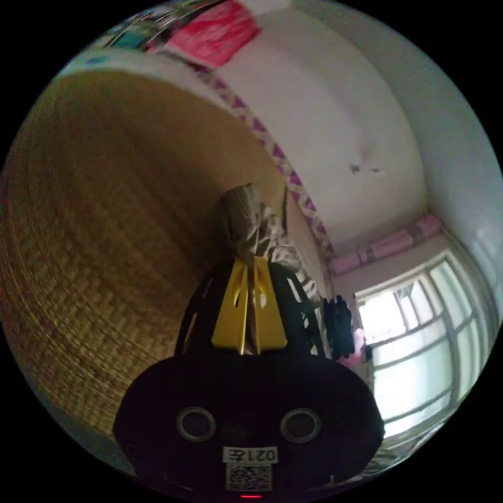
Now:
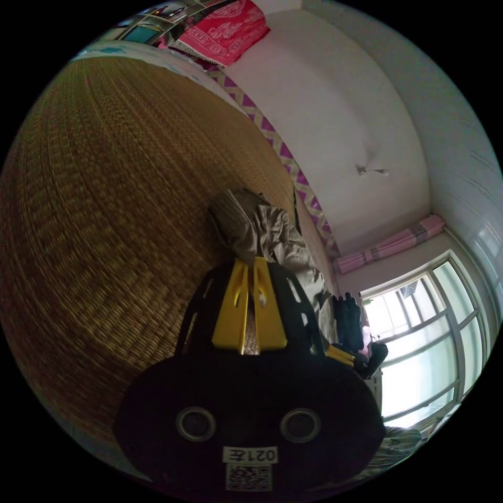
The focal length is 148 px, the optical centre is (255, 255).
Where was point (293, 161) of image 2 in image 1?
[285, 161]
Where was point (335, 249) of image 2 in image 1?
[330, 249]
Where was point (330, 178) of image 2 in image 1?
[324, 178]
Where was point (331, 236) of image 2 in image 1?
[326, 237]
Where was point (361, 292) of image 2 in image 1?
[356, 293]
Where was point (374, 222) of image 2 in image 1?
[371, 222]
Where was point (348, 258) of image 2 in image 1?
[344, 259]
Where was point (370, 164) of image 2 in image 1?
[364, 163]
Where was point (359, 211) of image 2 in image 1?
[354, 212]
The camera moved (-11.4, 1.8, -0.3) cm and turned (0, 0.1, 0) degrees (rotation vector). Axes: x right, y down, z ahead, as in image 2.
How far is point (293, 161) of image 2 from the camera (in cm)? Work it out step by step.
Same point in image 1: (285, 161)
Lens distortion: too large to triangulate
Depth by eye ≈ 181.9 cm
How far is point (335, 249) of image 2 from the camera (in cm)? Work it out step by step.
Same point in image 1: (330, 249)
Lens distortion: too large to triangulate
Depth by eye ≈ 264.4 cm
